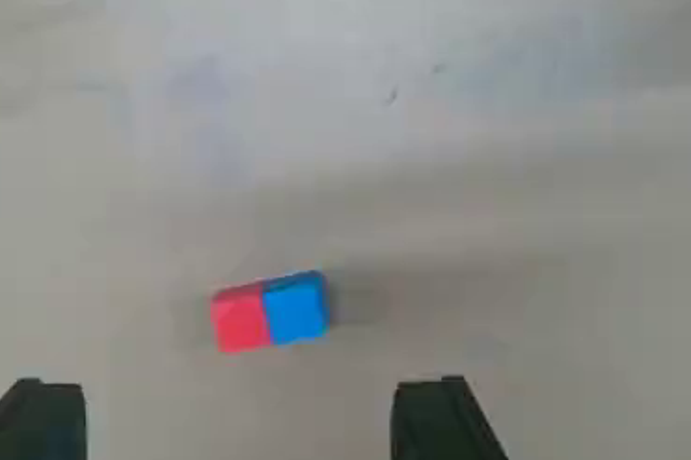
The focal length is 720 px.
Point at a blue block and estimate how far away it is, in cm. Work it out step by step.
Location: (295, 298)
Edge pixels: (291, 277), (303, 339)
Span in pixels = √((303 − 291)² + (339 − 277)²) = 63 px
True span ≈ 4.1 cm
Distance from the camera = focal length × true span / span in pixels = 720 × 4.1 / 63 = 46.9 cm
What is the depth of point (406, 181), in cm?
48.6
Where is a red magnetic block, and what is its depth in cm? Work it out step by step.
Location: (237, 308)
Edge pixels: (234, 288), (244, 349)
Span in pixels = √((244 − 234)² + (349 − 288)²) = 62 px
True span ≈ 4.0 cm
Distance from the camera = focal length × true span / span in pixels = 720 × 4.0 / 62 = 46.5 cm
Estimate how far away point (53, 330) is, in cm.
52.0
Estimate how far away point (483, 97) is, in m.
0.476
